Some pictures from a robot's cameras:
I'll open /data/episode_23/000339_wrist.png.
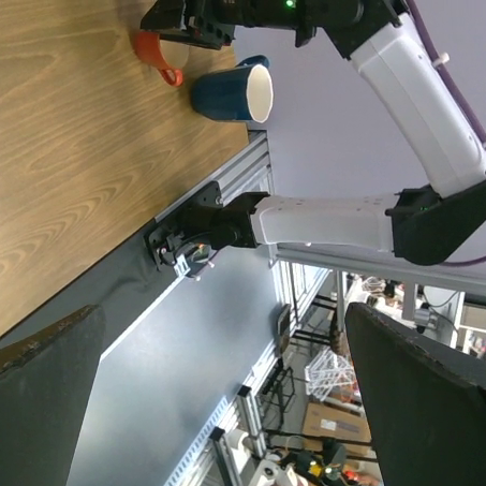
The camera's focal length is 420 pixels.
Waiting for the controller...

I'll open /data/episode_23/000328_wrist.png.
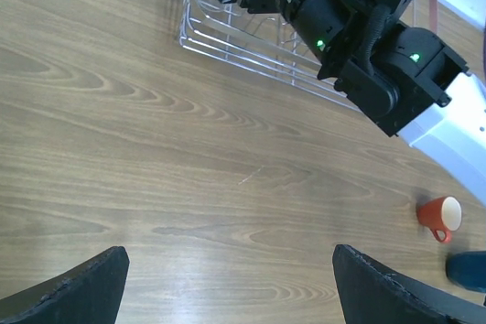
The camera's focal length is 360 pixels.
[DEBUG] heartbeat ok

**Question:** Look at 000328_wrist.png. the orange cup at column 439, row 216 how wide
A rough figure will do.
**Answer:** about 7 cm

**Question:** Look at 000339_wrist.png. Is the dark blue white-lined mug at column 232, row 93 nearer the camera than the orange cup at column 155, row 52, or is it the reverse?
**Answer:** the orange cup

